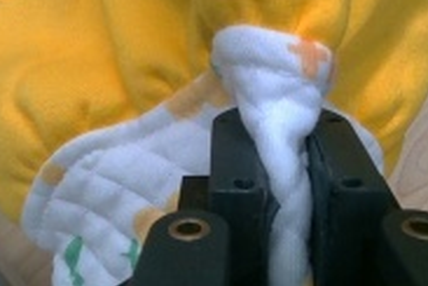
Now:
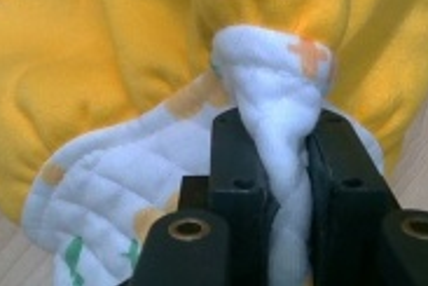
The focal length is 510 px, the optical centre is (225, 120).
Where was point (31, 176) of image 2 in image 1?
moved
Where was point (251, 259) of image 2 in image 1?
on the gripper
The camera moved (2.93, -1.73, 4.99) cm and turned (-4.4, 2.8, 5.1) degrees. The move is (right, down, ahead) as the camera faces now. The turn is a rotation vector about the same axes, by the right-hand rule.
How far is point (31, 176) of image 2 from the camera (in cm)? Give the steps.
Same point in image 1: it moved, so can't triangulate
Depth: about 13.9 cm
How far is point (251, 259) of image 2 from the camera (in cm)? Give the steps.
Same point in image 1: it moves with the camera, so can't triangulate
Depth: about 7.9 cm
